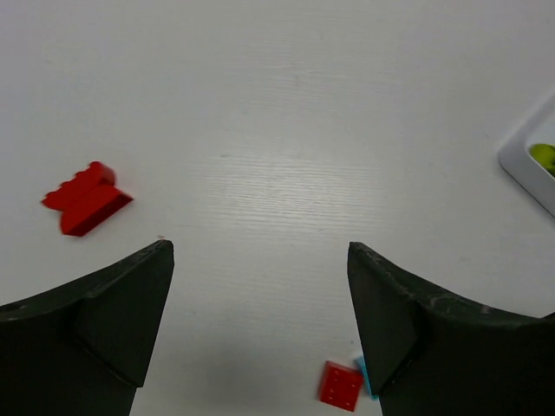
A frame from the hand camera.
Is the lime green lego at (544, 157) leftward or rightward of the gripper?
right
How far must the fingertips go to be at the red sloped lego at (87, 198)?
~226 mm
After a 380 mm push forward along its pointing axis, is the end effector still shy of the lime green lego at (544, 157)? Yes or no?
no
